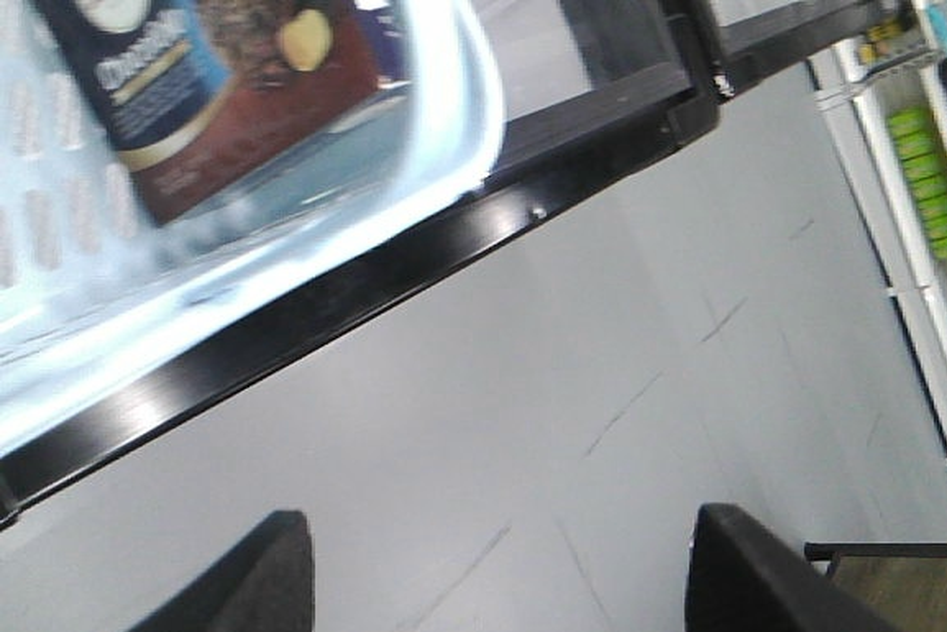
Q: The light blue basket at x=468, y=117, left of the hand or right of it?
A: left
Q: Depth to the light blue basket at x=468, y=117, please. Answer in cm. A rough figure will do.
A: 30
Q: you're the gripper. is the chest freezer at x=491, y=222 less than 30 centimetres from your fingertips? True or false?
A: False
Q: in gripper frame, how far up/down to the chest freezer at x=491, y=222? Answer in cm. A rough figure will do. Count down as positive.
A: 4
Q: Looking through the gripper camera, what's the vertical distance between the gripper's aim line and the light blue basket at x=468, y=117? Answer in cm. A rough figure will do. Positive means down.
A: -4
